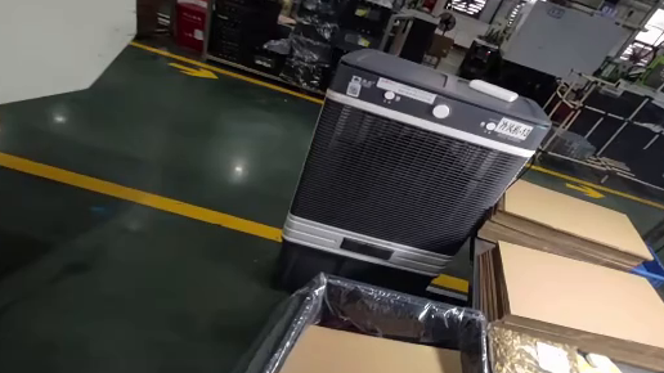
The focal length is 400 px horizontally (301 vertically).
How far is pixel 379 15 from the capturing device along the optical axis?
10.961 feet

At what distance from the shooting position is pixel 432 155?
1101mm

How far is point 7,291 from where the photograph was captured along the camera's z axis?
166.0cm

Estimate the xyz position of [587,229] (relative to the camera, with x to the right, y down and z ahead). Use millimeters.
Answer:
(913, 206, 1258)

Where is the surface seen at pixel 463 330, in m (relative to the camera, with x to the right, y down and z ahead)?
(0.270, 0.398, 0.772)

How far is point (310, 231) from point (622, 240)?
1.071 metres

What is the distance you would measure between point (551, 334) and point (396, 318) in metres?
0.384

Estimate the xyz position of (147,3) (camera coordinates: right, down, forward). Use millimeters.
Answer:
(-1952, -2688, 5181)

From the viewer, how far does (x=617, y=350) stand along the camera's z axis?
0.803 meters

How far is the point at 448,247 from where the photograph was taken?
49.98 inches

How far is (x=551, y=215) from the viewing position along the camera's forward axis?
1.366m

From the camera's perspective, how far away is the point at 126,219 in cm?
204.0

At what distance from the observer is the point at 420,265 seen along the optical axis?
1.367 metres

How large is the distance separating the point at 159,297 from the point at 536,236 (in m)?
1.448

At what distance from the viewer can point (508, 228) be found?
3.750ft
